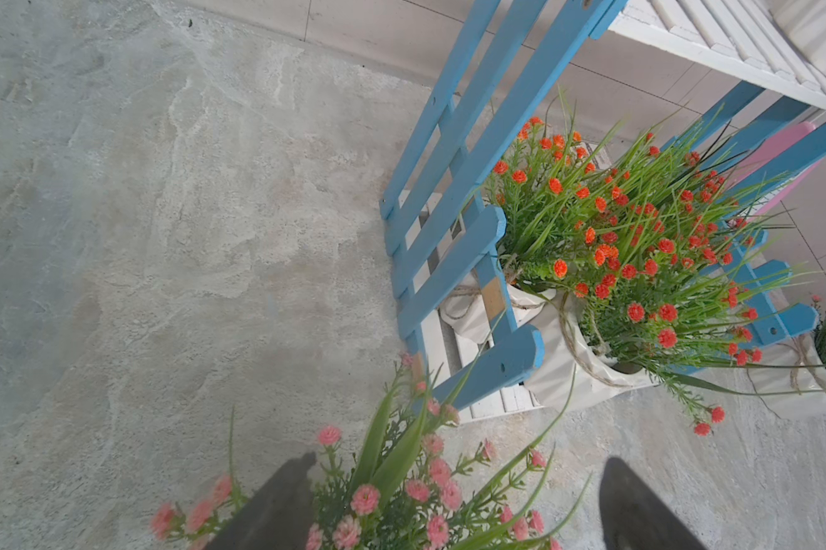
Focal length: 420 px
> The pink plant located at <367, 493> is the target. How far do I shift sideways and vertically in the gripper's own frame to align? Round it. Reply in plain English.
The gripper should go 0.04 metres to the left and 0.07 metres down.
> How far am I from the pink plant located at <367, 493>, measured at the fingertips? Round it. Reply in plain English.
Estimated at 0.09 metres.
